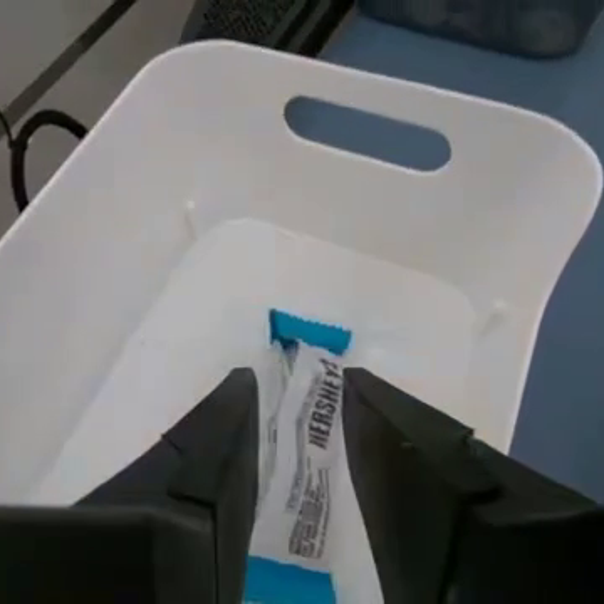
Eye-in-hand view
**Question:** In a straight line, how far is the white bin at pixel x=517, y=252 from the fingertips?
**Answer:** 9.9 cm.

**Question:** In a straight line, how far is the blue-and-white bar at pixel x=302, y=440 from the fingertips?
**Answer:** 5.6 cm.

